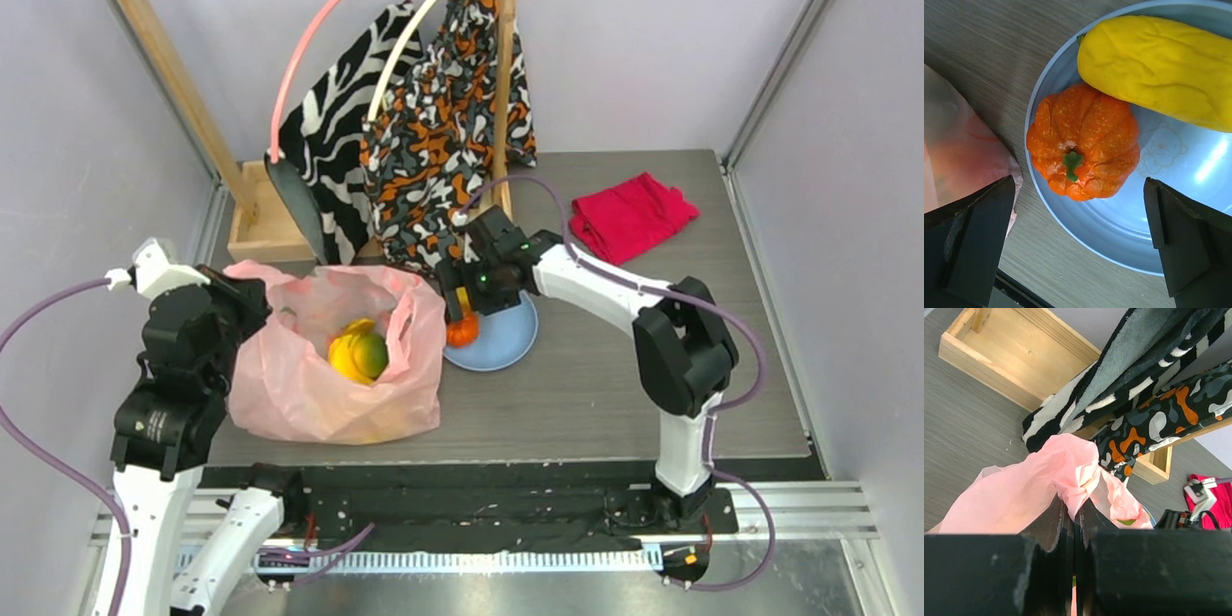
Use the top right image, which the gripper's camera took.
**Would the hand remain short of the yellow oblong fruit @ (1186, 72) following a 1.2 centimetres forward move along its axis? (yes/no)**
Yes

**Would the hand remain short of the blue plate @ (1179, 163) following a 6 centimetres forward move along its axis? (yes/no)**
No

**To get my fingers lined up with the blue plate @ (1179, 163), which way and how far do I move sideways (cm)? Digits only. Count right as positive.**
7

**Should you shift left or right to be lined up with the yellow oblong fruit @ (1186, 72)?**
right

